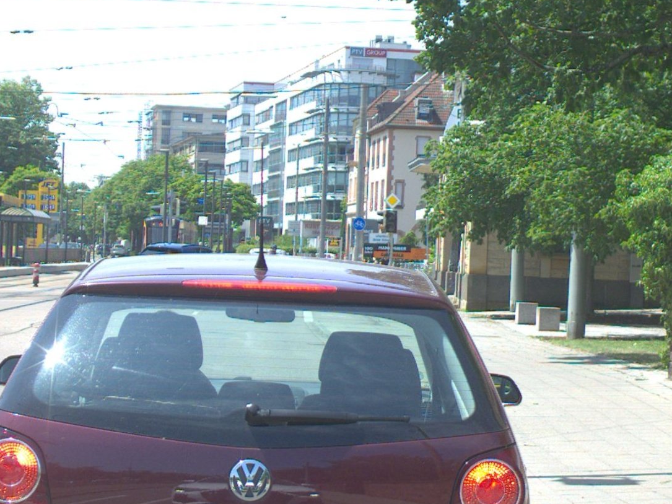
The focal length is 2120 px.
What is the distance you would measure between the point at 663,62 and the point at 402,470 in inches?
1128

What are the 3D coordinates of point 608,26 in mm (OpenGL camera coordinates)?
(3833, 3148, -29928)

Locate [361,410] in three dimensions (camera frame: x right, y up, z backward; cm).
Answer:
(7, -43, -579)

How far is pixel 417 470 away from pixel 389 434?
1.63 feet

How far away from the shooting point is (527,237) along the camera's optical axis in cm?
5476

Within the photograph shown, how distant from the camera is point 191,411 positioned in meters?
5.75

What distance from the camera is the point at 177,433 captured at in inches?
220

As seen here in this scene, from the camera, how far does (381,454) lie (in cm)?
536

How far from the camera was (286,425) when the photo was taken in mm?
5703

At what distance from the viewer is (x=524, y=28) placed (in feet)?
98.6

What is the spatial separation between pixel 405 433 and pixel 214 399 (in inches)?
40.3

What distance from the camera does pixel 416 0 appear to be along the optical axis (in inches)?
1134

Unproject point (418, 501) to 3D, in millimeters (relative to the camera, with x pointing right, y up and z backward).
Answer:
(211, -635, -5434)

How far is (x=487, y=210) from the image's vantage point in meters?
52.7

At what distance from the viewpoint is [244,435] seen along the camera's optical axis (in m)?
5.40

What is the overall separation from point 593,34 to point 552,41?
1.69 metres

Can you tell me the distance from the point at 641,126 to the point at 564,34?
8.56m

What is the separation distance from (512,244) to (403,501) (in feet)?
178
